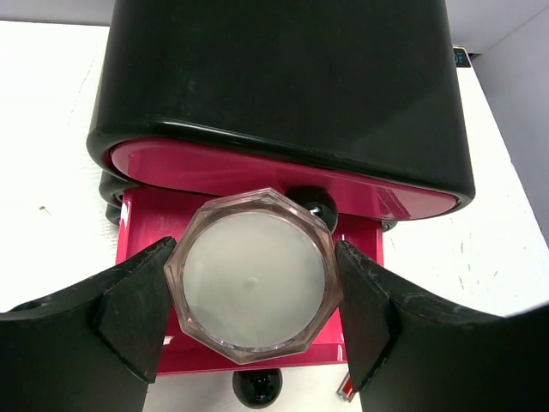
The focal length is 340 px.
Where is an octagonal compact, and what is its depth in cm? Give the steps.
Position in the image: (253, 274)
Endpoints: (183, 234), (328, 318)
Apparent size = √((328 - 183)² + (318 - 234)²) = 168 px
Real size ≈ 6.2 cm
Distance from the camera = focal length × real size / apparent size = 340 × 6.2 / 168 = 12.5 cm
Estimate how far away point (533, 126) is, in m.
0.515
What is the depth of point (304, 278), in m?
0.125
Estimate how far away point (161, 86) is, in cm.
11.7
